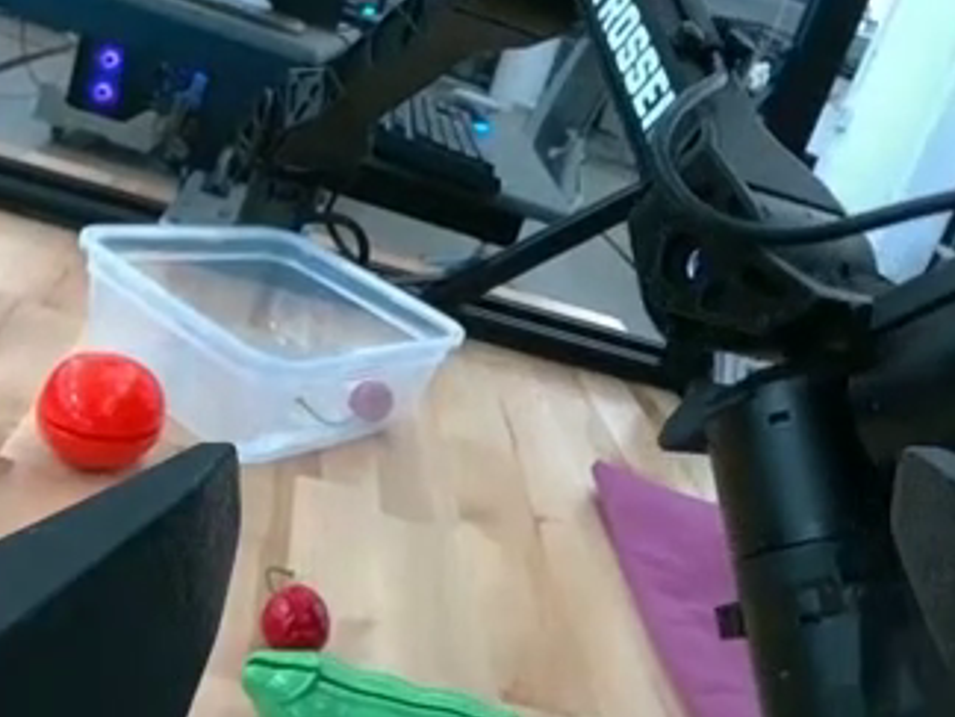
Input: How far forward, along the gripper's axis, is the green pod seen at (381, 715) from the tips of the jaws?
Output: 15.6 cm
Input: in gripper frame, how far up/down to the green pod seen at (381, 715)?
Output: down by 17.6 cm
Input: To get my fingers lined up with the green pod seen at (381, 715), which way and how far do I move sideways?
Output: left by 4.5 cm
